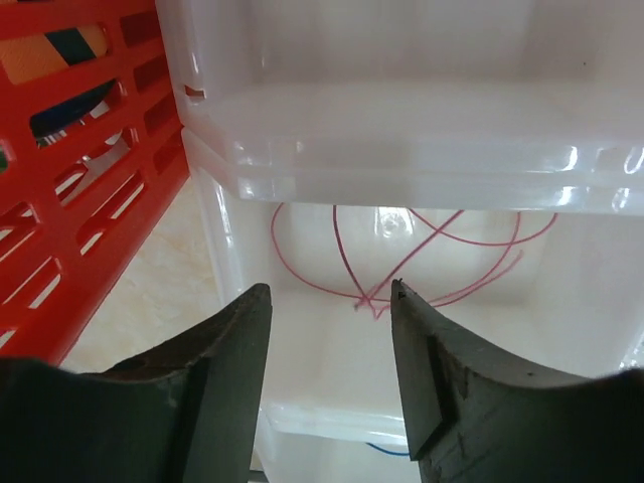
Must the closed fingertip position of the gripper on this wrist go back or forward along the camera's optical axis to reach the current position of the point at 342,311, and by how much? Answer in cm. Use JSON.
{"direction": "forward", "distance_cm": 7.9}

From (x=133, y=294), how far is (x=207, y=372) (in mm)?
226

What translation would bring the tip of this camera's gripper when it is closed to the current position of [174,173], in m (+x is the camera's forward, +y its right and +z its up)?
(0.010, -0.063, 0.047)

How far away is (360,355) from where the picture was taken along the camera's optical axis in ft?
0.653

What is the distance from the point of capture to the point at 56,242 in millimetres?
98

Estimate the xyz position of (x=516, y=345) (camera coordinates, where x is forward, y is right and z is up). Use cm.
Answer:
(20.8, 10.1, -5.5)

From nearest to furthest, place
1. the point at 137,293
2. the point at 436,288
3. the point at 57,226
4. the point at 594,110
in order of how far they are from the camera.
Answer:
the point at 57,226 → the point at 594,110 → the point at 436,288 → the point at 137,293

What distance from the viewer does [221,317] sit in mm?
107

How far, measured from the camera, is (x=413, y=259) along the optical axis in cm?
21.7

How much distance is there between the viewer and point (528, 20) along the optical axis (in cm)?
15.1

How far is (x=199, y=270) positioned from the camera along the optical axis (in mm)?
248

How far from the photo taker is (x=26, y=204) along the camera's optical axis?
3.58 inches

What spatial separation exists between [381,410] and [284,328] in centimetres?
6.9

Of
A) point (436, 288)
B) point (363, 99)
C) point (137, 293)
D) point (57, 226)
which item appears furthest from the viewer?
point (137, 293)

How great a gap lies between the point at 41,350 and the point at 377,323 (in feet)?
0.529

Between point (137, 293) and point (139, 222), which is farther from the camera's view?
point (137, 293)

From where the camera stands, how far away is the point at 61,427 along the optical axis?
4.0cm

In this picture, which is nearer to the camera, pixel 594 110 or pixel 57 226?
pixel 57 226

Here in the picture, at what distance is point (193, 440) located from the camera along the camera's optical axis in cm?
6.6

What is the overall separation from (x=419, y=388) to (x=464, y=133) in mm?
68

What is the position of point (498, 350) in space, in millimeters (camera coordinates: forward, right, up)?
(84, 37, -23)

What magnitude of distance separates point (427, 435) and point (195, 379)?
5.4cm

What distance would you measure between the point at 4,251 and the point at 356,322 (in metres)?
0.167

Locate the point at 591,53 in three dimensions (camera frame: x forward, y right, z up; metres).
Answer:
(0.153, 0.104, 0.074)

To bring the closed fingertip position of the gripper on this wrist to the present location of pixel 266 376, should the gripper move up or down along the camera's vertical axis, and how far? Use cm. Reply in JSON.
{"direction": "down", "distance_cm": 4.5}

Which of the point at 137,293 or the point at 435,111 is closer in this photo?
the point at 435,111

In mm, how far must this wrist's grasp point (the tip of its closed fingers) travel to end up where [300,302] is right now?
88
